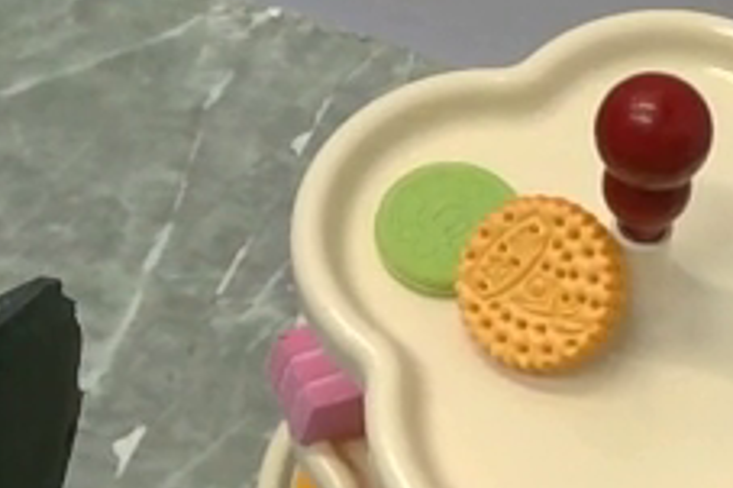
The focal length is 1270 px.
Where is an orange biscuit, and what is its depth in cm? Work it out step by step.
Position in the image: (540, 266)
Endpoints: (480, 223), (603, 347)
Apparent span = √((603 − 480)² + (347 − 223)²) = 175 px
Physical span ≈ 4.9 cm
Distance = focal length × physical span ÷ apparent span = 1270 × 4.9 ÷ 175 = 35.6 cm
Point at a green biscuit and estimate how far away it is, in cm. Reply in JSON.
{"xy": [434, 208], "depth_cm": 38.0}
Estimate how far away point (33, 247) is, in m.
0.637
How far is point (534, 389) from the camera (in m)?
0.349
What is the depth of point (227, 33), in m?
0.743
